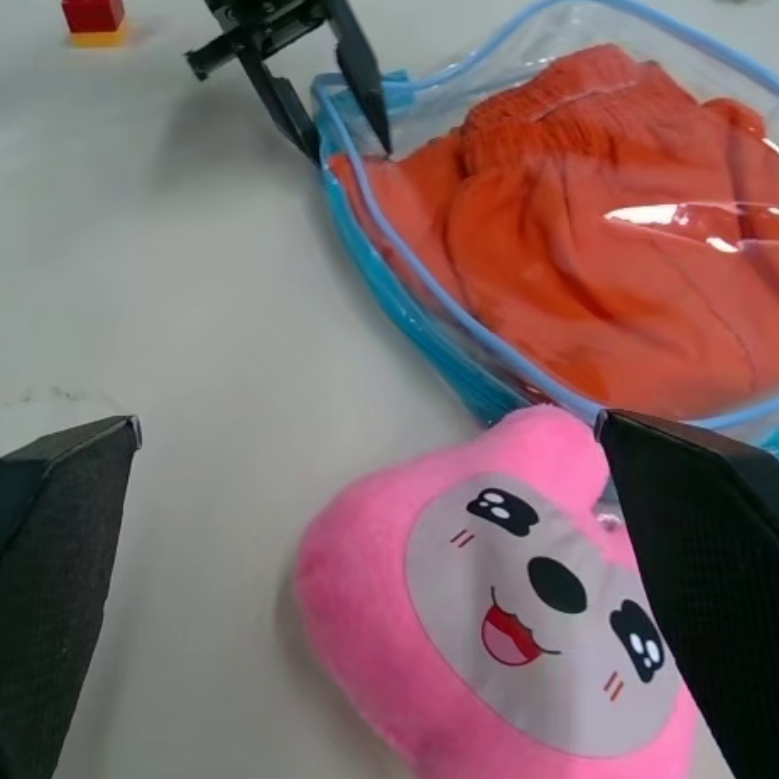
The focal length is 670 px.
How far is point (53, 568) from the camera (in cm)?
7.0
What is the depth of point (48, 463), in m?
0.074
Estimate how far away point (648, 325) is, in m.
0.226
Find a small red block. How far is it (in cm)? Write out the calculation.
Pixel: (90, 10)
Opposite edges: (63, 7), (122, 7)
Apparent size = 122 − 63 = 59 px
Physical size ≈ 3.4 cm
Depth = focal length × physical size / apparent size = 670 × 3.4 / 59 = 38.6 cm
